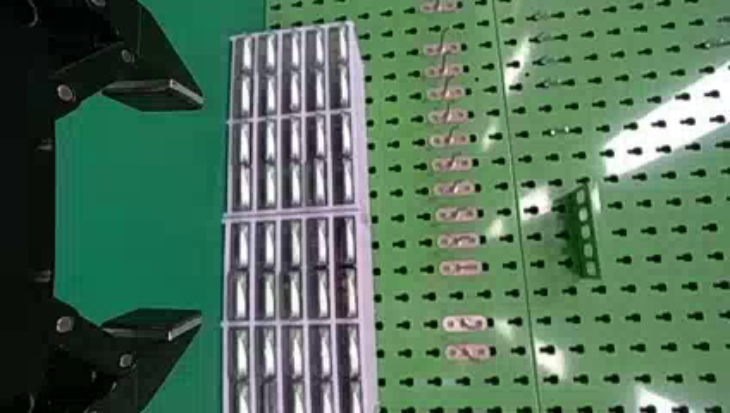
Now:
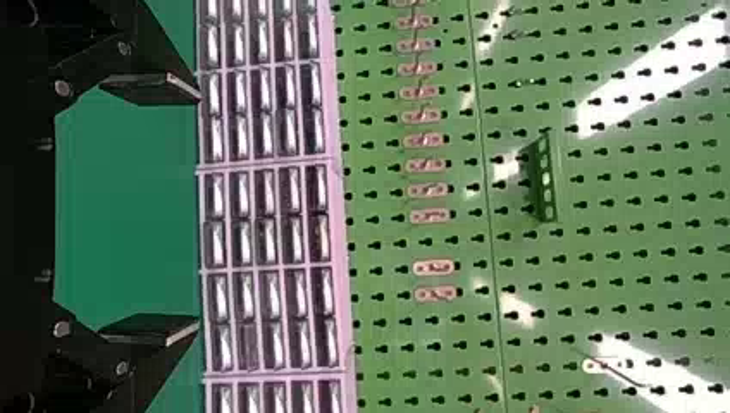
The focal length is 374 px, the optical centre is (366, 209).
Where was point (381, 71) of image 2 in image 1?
[411, 119]
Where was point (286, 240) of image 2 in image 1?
[312, 293]
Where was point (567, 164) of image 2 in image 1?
[608, 216]
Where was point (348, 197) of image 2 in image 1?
[375, 246]
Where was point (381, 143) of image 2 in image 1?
[410, 192]
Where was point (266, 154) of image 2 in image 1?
[293, 203]
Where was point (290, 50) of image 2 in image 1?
[321, 101]
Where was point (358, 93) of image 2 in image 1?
[388, 142]
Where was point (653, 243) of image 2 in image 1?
[709, 304]
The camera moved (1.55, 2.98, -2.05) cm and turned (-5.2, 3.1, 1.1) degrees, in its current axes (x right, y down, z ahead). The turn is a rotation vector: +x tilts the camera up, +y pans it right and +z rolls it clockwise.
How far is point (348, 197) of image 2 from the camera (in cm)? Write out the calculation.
Same point in image 1: (375, 246)
Lens distortion: small
With the camera's turn undone = (375, 246) rotated by (5.2, -3.1, -1.1) degrees = (355, 212)
Parallax in y = 212 − 197 = 15 px
Pixels from centre = 212 − 209 = 3 px
Depth = (focal length × move down − pixels from centre × move ahead) / parallax = (374 × 2.98 − 3 × (-2.05)) / 15 = (1114.52 − (-6.15)) / 15 = 1120.67 / 15 = 74.7 cm
